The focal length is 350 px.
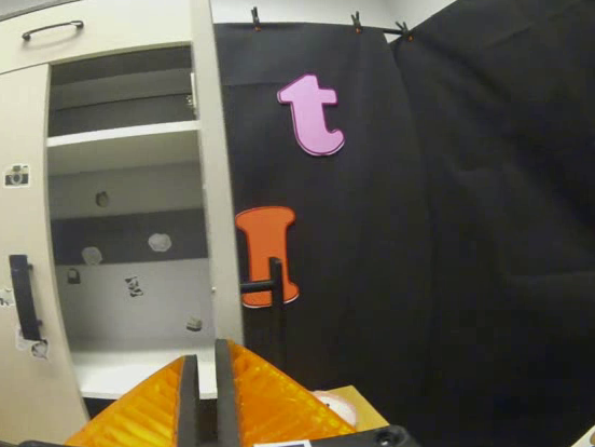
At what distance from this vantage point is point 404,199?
1035 millimetres

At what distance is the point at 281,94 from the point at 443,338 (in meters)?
0.99

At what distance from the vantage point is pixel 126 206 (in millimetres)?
677

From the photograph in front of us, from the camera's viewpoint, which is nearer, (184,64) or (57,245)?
(184,64)

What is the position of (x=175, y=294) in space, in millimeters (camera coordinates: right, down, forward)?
(-263, 181, 713)

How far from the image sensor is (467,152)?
0.94 metres

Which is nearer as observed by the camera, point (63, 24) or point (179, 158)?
point (63, 24)

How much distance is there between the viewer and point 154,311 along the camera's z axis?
0.70 meters

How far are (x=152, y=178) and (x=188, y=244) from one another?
181 mm

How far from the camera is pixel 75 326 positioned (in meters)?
0.66

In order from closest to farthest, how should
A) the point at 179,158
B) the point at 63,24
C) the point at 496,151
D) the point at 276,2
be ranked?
1. the point at 63,24
2. the point at 179,158
3. the point at 496,151
4. the point at 276,2

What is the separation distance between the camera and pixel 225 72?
89.0 cm

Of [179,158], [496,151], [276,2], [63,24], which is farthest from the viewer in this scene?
[276,2]

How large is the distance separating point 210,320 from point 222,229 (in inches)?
23.60

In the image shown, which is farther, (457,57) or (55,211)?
(457,57)

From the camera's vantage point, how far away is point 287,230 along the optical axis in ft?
3.16

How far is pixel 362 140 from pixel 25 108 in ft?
2.91

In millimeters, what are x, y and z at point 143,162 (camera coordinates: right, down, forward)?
(-295, -135, 612)

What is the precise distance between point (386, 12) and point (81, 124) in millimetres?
1522

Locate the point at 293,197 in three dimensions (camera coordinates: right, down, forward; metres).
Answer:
(-0.009, -0.083, 0.964)

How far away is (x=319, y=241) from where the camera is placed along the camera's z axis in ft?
3.25

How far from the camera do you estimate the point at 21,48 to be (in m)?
0.36

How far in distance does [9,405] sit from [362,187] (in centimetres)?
106.9
